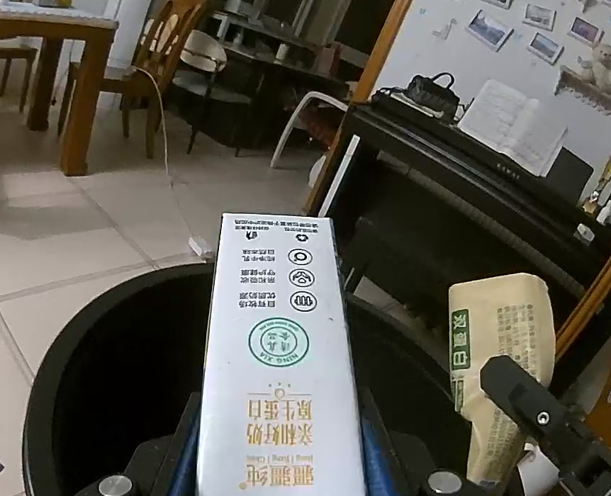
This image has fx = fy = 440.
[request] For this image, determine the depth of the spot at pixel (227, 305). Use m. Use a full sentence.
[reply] Measured from the camera, the spot at pixel (227, 305) is 0.12 m away.
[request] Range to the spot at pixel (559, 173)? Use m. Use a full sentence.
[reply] The photo places the spot at pixel (559, 173) at a depth of 1.43 m.
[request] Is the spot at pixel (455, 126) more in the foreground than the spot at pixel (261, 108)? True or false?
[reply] True
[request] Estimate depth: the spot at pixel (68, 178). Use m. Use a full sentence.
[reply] The spot at pixel (68, 178) appears at a camera distance of 1.86 m.
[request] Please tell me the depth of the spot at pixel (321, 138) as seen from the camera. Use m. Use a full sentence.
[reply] The distance from the camera to the spot at pixel (321, 138) comes out to 2.99 m.
